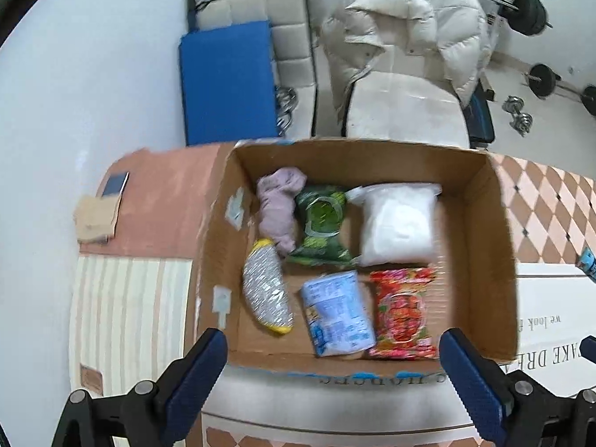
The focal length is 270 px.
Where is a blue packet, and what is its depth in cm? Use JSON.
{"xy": [337, 313], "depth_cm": 30.0}
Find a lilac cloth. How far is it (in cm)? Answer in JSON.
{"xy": [279, 204], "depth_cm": 33.1}
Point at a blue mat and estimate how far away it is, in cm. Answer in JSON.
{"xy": [226, 80], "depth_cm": 66.1}
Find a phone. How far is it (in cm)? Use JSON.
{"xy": [116, 184], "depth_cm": 41.9}
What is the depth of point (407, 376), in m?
0.22
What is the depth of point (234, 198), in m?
0.33
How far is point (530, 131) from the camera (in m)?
1.29
